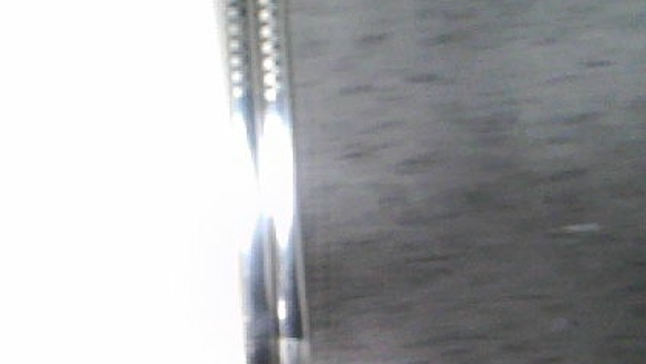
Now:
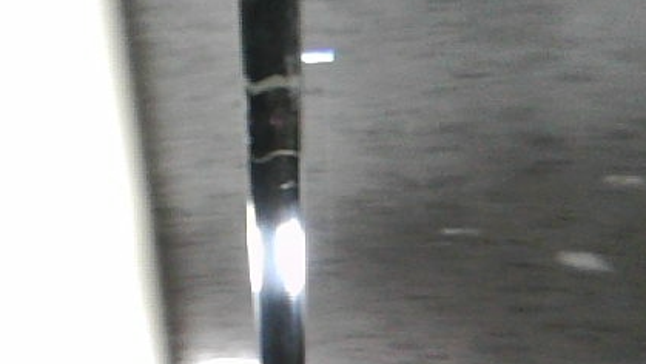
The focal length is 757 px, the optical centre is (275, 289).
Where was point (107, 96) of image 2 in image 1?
[204, 83]
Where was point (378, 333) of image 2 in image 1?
[484, 336]
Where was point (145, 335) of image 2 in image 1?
[237, 334]
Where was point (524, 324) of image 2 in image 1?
[642, 328]
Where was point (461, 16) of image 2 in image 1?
[583, 3]
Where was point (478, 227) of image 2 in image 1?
[595, 225]
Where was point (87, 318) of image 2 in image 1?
[175, 316]
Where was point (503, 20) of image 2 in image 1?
[627, 8]
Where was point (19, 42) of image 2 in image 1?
[112, 26]
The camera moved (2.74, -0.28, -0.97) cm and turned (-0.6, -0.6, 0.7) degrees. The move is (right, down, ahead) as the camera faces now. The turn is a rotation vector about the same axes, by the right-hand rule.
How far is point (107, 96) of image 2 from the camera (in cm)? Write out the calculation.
In image 1: (204, 83)
Lens distortion: small
Without the rotation = (204, 83) rotated by (0.6, 0.6, -0.7) degrees = (209, 75)
Shift in x = 209 − 107 = 102 px
Pixels from centre = 209 − 275 = -66 px
Depth = (focal length × move right − pixels from centre × move ahead) ÷ shift = (757 × 2.74 − (-66) × (-0.97)) ÷ 102 = (2074.18 − 64.02) ÷ 102 = 2010.16 ÷ 102 = 19.7 cm
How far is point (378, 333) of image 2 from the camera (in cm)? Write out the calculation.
In image 1: (484, 336)
Lens distortion: small
Without the rotation = (484, 336) rotated by (0.6, 0.6, -0.7) degrees = (493, 326)
Shift in x = 493 − 378 = 115 px
Pixels from centre = 493 − 275 = 218 px
Depth = (focal length × move right − pixels from centre × move ahead) ÷ shift = (757 × 2.74 − 218 × (-0.97)) ÷ 115 = (2074.18 − (-211.46)) ÷ 115 = 2285.64 ÷ 115 = 19.9 cm
